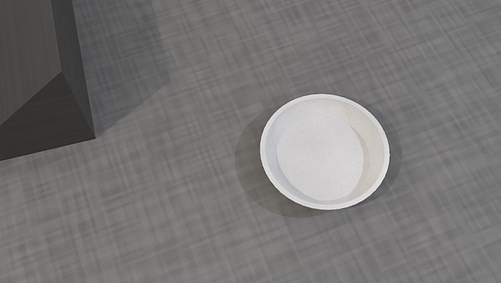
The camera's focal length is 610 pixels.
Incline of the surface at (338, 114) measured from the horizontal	49 deg
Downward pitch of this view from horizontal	63 deg
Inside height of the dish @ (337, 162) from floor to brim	0.009 metres
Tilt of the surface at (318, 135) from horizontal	0 deg
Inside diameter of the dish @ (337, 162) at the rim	0.056 metres
